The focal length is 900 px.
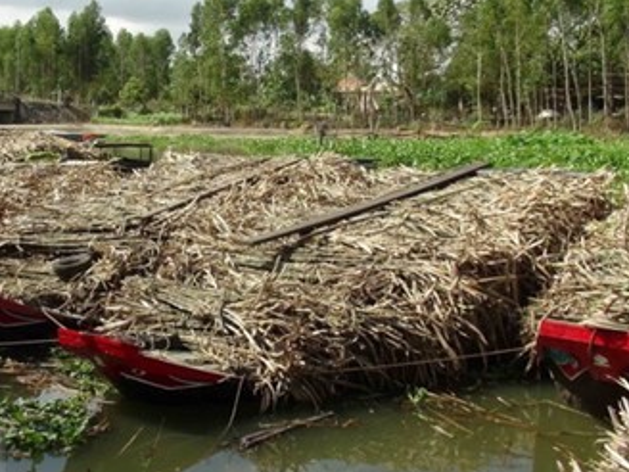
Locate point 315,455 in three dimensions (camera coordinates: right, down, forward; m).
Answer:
(0.00, 1.96, 8.19)

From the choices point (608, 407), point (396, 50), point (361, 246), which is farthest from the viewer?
point (396, 50)

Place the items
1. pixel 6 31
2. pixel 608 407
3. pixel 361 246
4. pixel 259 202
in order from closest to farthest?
pixel 608 407 → pixel 361 246 → pixel 259 202 → pixel 6 31

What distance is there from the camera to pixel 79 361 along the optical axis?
33.1 feet

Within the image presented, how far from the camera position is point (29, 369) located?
9982 millimetres

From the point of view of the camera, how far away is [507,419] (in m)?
9.30

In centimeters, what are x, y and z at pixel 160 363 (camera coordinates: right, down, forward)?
(-140, 116, 807)

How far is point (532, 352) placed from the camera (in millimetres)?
9994

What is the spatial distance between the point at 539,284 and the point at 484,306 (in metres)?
1.05

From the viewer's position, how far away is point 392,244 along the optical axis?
10494 millimetres

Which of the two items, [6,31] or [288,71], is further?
[6,31]

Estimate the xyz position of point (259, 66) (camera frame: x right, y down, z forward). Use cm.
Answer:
(-328, -1019, 5356)

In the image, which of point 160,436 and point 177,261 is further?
point 177,261

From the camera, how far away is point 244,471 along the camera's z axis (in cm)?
778

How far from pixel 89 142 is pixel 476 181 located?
13688 millimetres

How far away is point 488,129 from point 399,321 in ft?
116

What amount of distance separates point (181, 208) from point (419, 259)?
11.9 ft

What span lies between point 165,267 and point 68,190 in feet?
15.2

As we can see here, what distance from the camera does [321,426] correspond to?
8645 millimetres

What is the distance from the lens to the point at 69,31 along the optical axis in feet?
213

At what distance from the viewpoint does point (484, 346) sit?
33.2ft

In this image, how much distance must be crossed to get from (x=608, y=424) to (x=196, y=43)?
2003 inches

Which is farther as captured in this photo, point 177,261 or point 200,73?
point 200,73
